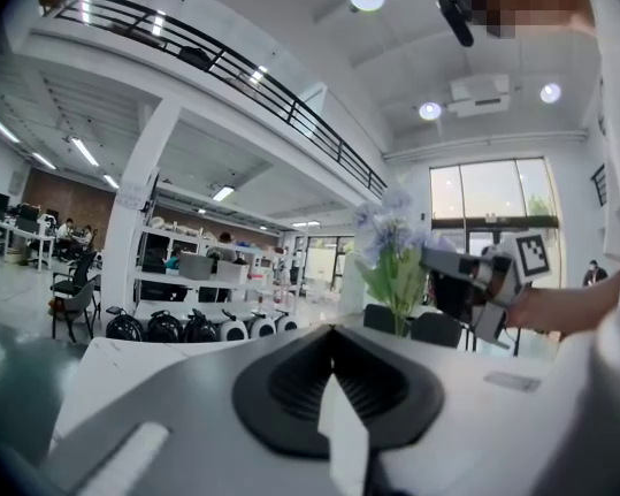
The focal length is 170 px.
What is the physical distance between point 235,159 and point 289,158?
1080 mm

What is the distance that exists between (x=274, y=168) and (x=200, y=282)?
1.84m

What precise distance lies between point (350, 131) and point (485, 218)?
4054 millimetres

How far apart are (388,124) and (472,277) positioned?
19.620 ft

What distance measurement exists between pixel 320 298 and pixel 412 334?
489.4 centimetres

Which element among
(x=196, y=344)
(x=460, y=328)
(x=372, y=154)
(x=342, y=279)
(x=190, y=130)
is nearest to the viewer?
(x=196, y=344)

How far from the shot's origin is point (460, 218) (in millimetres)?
3504

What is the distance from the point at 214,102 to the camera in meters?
1.38

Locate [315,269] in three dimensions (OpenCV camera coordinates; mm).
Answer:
(205, 808, 6360)

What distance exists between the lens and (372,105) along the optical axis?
375.1 cm

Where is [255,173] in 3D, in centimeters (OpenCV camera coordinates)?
(-92.8, -124.9, 274.8)

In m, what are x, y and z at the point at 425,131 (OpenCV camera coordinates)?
(3.450, -3.578, 3.982)

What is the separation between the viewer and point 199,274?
64.47 inches

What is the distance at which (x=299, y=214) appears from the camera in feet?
15.21

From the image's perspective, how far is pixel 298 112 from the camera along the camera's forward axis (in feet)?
7.58

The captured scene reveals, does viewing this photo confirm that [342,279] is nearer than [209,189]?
No

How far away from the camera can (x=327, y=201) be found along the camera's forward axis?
3.90 m

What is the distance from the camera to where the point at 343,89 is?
3056mm

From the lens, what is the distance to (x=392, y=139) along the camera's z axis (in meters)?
4.69

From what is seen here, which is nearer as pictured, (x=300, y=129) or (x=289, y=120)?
(x=289, y=120)

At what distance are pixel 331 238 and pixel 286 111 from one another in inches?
174.21

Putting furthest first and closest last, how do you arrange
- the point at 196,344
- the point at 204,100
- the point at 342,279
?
the point at 342,279 > the point at 204,100 > the point at 196,344

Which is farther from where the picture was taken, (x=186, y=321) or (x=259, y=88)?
(x=259, y=88)
